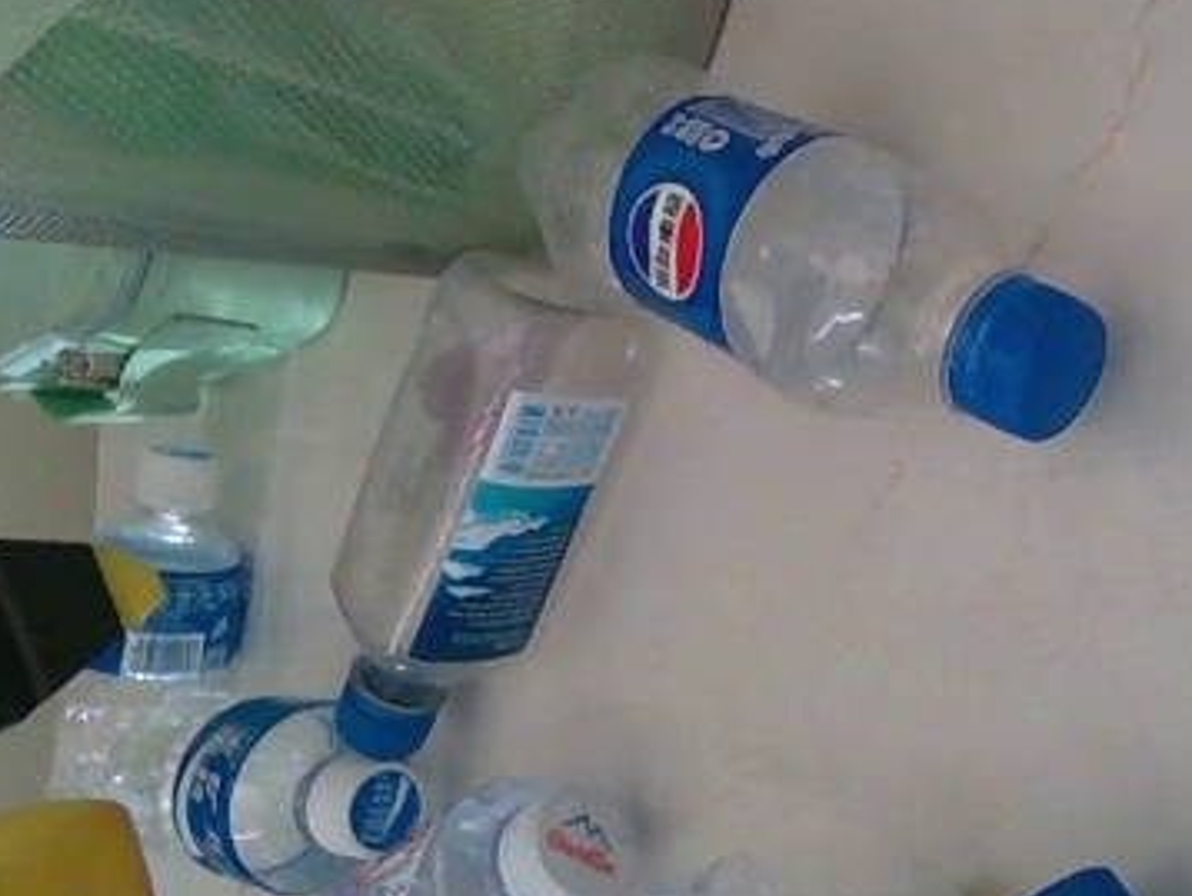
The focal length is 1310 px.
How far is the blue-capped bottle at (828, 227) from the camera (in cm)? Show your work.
Actual size ~ 5.4 cm
Endpoints: (757, 370), (870, 144)
Apparent size = sqrt((870 - 757)**2 + (370 - 144)**2) = 253 px
Depth = focal length * actual size / apparent size = 1310 * 5.4 / 253 = 28.0 cm
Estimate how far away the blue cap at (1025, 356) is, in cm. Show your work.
Actual size ~ 3.0 cm
Endpoints: (956, 325), (1093, 387)
Apparent size = sqrt((1093 - 956)**2 + (387 - 325)**2) = 150 px
Depth = focal length * actual size / apparent size = 1310 * 3.0 / 150 = 26.2 cm
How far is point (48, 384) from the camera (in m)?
0.545
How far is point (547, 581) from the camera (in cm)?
39.1
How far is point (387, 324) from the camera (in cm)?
49.3
